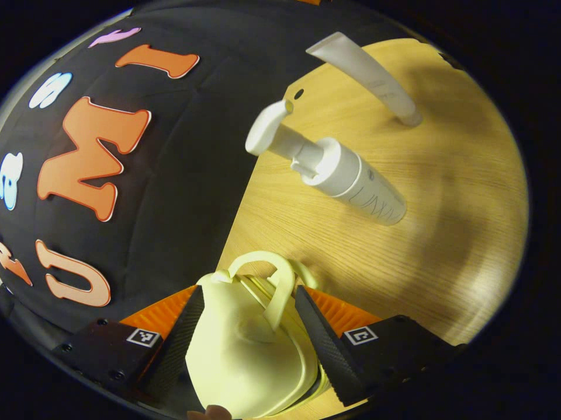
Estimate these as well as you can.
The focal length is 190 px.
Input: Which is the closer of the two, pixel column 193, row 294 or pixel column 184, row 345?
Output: Pixel column 184, row 345.
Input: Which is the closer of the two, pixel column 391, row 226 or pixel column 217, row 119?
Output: Pixel column 391, row 226.
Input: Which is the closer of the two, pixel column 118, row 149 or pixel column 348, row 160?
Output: Pixel column 348, row 160.
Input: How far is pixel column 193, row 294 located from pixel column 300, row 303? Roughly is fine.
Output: 0.08 meters.
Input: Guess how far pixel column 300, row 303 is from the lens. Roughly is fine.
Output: 0.13 meters.
